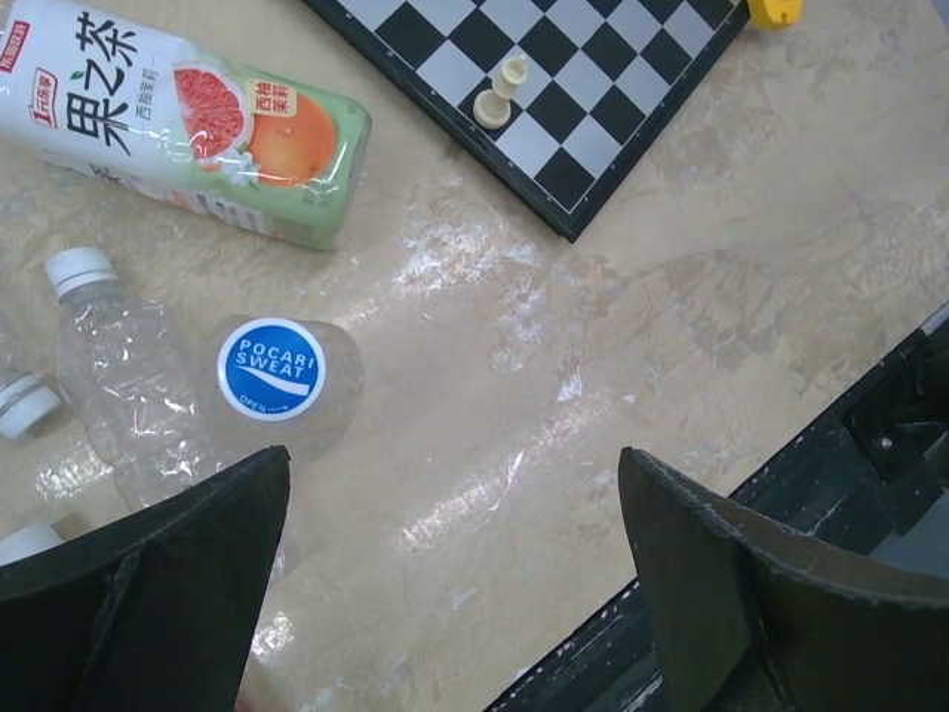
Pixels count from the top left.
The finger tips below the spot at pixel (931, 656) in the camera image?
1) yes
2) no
2)
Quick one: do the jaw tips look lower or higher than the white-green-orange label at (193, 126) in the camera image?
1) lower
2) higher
1)
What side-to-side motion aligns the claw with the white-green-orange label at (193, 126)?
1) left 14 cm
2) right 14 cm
1)
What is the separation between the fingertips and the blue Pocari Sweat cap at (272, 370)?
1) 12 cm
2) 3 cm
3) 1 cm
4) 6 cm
4)
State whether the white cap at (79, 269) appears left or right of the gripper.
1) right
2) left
2)
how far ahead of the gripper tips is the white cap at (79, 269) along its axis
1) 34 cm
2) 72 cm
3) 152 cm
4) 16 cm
4)
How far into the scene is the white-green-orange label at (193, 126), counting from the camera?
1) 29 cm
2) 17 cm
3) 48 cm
1)
